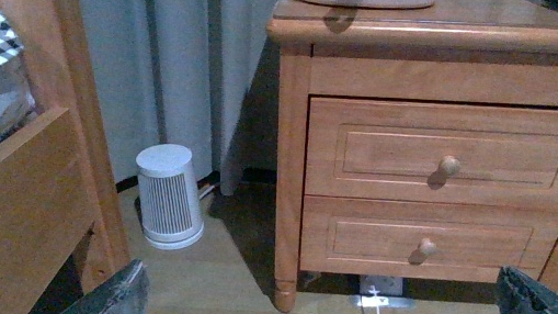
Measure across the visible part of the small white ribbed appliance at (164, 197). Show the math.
True span ≈ 11.8 cm
Edges: (140, 201), (197, 192)
Span in the image = √((197 - 140)² + (201 - 192)²) = 58 px
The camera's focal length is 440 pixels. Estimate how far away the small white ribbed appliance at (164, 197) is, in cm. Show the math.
Depth = focal length · true span / span in the image = 440 · 11.8 / 58 = 89.5 cm
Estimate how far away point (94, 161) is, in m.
0.556
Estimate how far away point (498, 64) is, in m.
0.502
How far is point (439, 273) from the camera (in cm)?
66.3
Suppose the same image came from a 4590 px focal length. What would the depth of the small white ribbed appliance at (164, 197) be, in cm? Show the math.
Depth = focal length · true span / span in the image = 4590 · 11.8 / 58 = 933.8 cm
